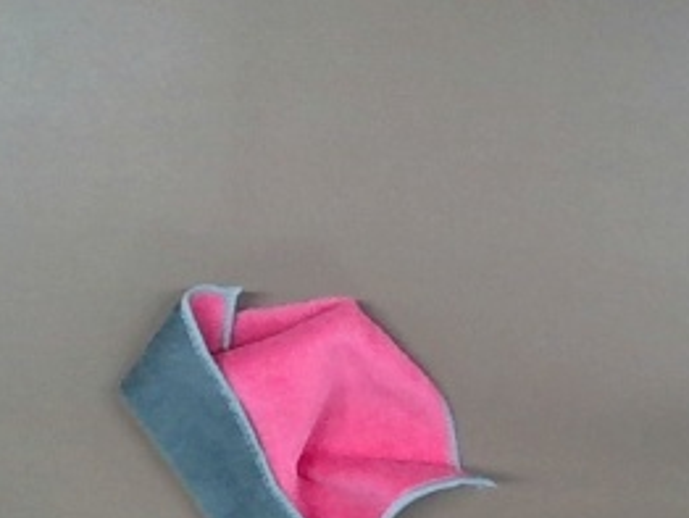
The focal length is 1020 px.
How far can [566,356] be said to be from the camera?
1.853 ft

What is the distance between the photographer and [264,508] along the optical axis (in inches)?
21.64

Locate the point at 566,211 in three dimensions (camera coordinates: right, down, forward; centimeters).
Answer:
(12.2, -2.5, 55.9)

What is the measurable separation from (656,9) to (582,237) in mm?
128

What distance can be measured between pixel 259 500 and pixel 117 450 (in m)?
0.088

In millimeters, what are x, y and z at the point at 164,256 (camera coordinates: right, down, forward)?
(-99, -1, 565)

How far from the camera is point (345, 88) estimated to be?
1.826 feet

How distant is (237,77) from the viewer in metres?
0.557

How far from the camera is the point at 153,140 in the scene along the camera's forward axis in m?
0.560

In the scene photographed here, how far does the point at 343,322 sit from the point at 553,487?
15.6cm

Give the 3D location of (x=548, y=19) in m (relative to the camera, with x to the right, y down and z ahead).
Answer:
(0.109, -0.127, 0.552)

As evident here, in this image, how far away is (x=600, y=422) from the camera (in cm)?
56.7

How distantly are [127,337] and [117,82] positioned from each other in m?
0.138

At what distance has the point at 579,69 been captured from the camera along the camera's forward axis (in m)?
0.554

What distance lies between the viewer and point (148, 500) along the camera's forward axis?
574 mm

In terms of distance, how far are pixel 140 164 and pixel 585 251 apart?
0.812 feet

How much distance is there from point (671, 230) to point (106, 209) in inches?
12.22

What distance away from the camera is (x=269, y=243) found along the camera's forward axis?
56.3 cm
